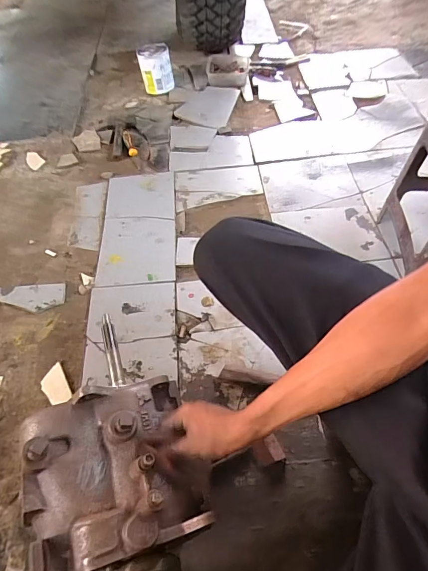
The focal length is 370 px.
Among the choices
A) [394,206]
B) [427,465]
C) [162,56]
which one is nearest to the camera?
[427,465]

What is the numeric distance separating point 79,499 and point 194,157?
0.933 m

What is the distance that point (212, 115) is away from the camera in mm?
1233

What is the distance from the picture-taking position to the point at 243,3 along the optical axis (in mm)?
1191

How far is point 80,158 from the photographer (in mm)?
1159

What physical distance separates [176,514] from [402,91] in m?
1.434

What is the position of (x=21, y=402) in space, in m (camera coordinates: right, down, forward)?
(-0.377, 0.228, 0.732)

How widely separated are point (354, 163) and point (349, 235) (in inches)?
11.24

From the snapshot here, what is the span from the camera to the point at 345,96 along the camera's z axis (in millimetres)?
1296

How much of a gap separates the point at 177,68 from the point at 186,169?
1.872 ft

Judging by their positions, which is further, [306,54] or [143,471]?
[306,54]

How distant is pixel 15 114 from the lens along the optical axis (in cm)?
129.5

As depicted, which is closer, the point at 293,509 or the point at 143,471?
the point at 143,471

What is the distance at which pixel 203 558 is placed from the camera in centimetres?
56.2

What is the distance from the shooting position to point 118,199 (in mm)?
1026

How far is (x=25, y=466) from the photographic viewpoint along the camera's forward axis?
1.489ft

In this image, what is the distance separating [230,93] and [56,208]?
713 mm

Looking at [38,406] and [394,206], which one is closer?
[38,406]

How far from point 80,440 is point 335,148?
1023mm

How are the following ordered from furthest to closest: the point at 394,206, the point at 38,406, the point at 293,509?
the point at 394,206 > the point at 38,406 > the point at 293,509

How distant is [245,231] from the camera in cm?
51.6

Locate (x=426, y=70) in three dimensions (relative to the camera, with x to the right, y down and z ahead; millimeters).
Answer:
(790, -800, 1390)

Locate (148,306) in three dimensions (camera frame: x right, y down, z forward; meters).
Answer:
(-0.144, 0.047, 0.828)
